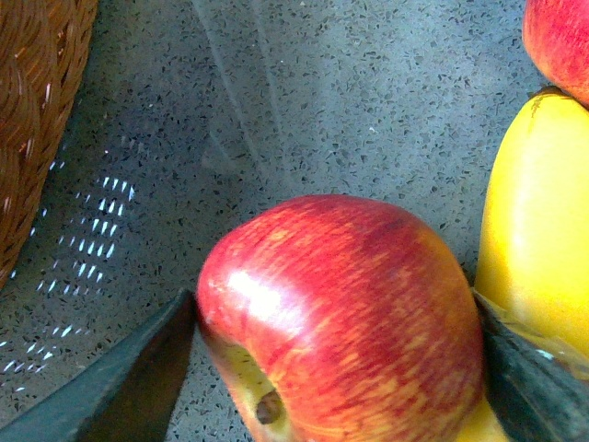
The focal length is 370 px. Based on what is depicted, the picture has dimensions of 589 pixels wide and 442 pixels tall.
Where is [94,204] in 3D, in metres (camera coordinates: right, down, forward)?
(-0.083, -0.009, 0.152)

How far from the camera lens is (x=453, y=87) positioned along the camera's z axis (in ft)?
0.505

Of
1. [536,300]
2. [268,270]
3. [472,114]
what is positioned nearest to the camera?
[268,270]

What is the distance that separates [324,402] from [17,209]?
0.436ft

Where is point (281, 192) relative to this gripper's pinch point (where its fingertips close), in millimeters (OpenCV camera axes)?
(-14, -35, 47)

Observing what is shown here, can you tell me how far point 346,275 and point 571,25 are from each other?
0.108m

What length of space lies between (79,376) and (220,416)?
84 mm

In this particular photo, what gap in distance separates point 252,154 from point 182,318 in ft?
0.278

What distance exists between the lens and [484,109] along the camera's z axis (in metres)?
0.152

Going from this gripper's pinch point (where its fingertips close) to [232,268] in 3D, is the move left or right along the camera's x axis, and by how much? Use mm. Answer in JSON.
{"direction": "left", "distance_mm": 22}

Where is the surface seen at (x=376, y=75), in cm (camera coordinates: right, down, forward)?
(3.6, -6.4, 15.6)

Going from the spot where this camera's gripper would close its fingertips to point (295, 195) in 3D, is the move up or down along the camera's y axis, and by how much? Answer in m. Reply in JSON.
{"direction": "up", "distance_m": 0.033}

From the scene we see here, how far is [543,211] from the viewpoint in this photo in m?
0.113

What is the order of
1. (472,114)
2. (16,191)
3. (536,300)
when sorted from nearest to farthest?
(536,300), (16,191), (472,114)

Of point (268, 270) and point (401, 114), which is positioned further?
point (401, 114)

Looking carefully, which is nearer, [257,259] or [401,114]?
[257,259]

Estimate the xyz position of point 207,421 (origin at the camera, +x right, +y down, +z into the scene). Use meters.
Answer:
(-0.032, 0.073, 0.137)

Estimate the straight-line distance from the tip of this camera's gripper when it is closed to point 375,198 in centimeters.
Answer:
6.0

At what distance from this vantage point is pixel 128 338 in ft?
0.249

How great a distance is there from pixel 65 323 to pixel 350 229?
0.127 meters

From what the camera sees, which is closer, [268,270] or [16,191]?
[268,270]

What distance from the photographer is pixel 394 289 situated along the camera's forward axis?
7.2 centimetres

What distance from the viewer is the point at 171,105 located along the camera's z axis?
0.158m

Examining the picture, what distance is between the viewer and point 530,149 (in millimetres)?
120

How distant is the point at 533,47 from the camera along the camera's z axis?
0.415 feet

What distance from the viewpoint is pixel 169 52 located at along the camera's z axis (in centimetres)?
16.3

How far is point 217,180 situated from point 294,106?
0.045 metres
